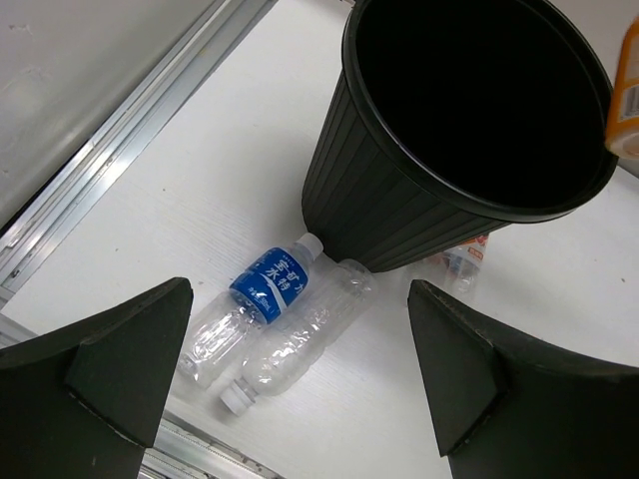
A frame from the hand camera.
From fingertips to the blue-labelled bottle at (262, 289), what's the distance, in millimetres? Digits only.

266

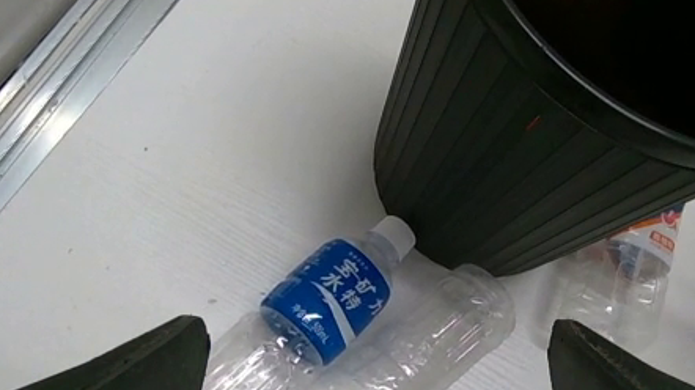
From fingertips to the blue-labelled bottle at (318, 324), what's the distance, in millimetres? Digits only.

244

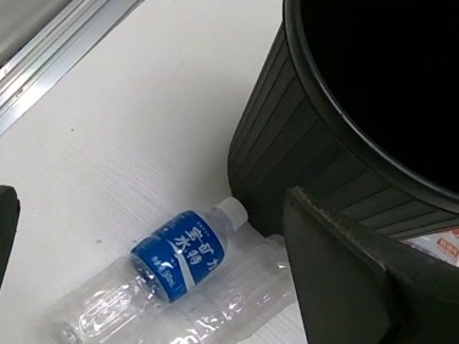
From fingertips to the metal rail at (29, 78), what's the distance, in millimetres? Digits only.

443

